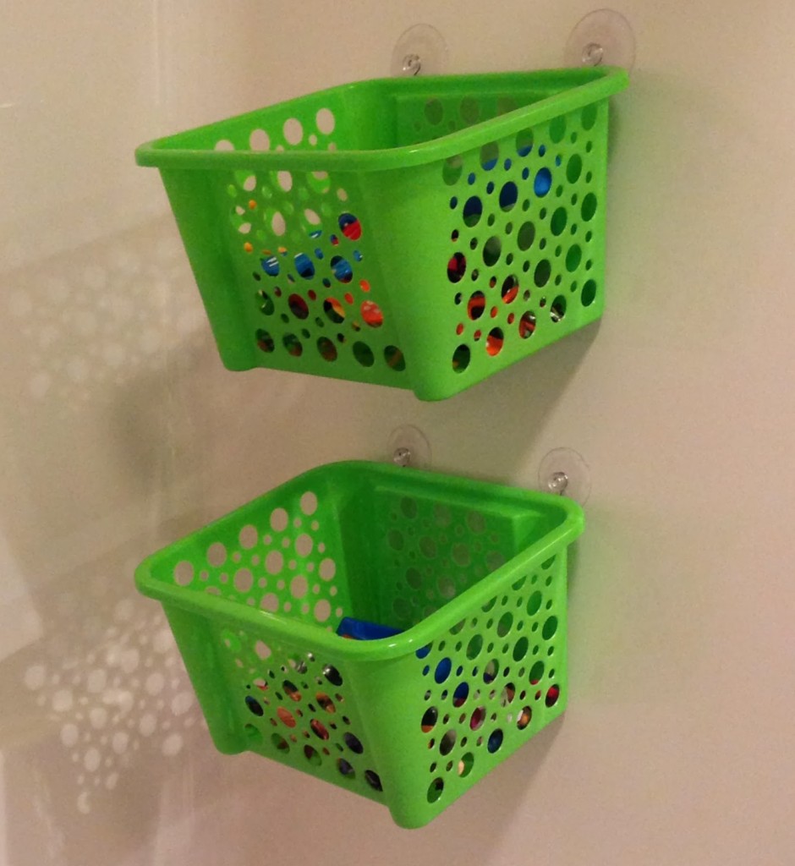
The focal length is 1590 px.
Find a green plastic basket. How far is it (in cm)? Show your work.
Pixel: (400, 223)
Opposite edges: (189, 251), (605, 200)
Size in the image = √((605 − 189)² + (251 − 200)²) = 419 px
True size ≈ 26.2 cm
Distance from the camera = focal length × true size / size in the image = 1590 × 26.2 / 419 = 99.4 cm
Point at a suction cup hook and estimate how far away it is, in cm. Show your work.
Pixel: (601, 41)
Opposite edges: (566, 46), (634, 35)
Size in the image = √((634 − 566)² + (46 − 35)²) = 69 px
True size ≈ 4.5 cm
Distance from the camera = focal length × true size / size in the image = 1590 × 4.5 / 69 = 103.7 cm
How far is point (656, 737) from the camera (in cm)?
113.3
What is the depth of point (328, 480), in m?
1.206
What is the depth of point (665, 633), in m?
1.108
